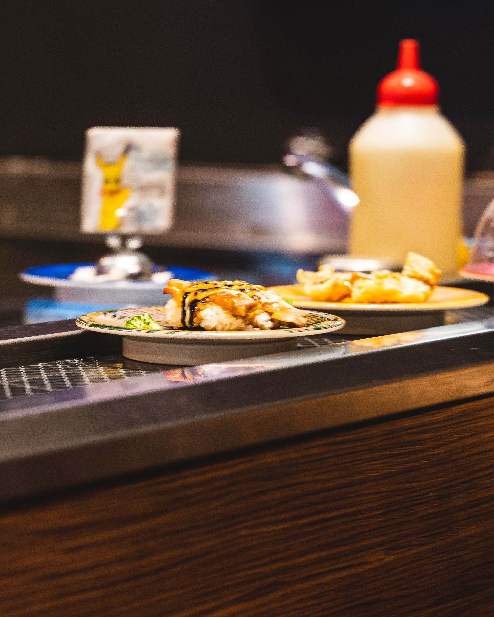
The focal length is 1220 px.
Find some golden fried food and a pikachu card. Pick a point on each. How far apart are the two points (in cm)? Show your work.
Golden fried food: at (373, 284), depth ≈ 79.1 cm
Pikachu card: at (129, 179), depth ≈ 95.9 cm
Difference in the image plane ≈ 19.4 cm
Depth difference = 95.9 - 79.1 = 16.8 cm
Distance = √(difference in the image plane² + depth difference²) = √(19.4² + 16.8²) = 25.7 cm
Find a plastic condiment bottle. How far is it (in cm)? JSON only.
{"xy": [408, 171], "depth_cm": 101.3}
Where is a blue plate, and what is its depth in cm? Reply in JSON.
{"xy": [70, 268], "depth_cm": 99.7}
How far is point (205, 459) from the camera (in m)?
0.62
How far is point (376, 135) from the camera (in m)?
1.03
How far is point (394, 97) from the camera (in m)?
1.03
